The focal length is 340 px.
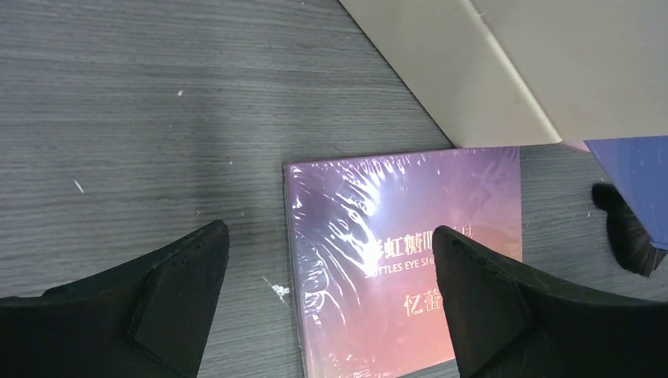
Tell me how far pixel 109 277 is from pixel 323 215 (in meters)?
0.129

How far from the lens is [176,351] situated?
100 millimetres

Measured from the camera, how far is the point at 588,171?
286mm

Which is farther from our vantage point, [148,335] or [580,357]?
[148,335]

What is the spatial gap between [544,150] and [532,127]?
120 mm

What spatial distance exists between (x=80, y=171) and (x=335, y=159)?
0.134 m

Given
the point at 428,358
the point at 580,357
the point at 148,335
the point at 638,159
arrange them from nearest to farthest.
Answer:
the point at 580,357 → the point at 148,335 → the point at 638,159 → the point at 428,358

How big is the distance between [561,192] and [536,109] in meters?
0.156

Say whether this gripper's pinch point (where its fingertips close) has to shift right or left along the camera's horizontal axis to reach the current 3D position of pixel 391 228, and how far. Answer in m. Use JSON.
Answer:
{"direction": "right", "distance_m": 0.039}

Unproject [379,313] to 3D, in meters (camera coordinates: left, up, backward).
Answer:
(-0.029, -0.078, -0.218)

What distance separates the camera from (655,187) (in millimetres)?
165

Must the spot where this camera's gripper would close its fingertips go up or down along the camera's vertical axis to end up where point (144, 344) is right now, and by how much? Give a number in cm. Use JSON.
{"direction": "down", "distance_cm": 2.0}

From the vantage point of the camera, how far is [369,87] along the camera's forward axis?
21.7 centimetres

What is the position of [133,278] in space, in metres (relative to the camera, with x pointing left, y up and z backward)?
(0.050, -0.022, -0.084)

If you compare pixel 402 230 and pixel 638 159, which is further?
pixel 402 230

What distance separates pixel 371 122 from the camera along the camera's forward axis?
0.718 ft

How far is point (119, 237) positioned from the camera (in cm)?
17.7

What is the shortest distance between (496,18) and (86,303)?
6.34 inches

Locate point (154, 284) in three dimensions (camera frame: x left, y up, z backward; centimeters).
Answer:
(4.6, -2.4, -8.8)

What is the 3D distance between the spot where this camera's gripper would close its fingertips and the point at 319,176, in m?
0.058

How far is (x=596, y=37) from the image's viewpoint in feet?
0.378

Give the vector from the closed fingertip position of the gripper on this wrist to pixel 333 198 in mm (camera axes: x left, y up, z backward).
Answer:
(-2, 13, -55)

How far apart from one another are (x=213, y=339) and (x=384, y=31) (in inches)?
8.02

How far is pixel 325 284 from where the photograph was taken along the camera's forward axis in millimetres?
205

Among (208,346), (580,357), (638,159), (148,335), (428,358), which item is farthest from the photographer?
(428,358)

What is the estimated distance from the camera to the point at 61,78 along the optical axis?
0.164m

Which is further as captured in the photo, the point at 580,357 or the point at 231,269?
the point at 231,269
